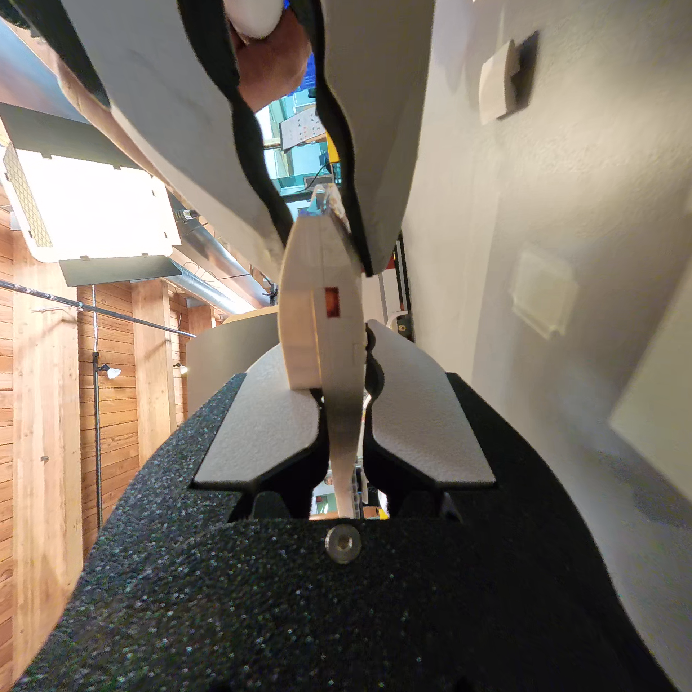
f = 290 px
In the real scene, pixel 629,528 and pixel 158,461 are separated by 4.6 inches, point to point.
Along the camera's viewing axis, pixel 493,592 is 1.7 inches out.
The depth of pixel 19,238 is 92.5 inches.
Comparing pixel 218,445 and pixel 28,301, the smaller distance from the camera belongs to pixel 218,445.
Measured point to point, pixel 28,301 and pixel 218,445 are 129.6 inches apart.
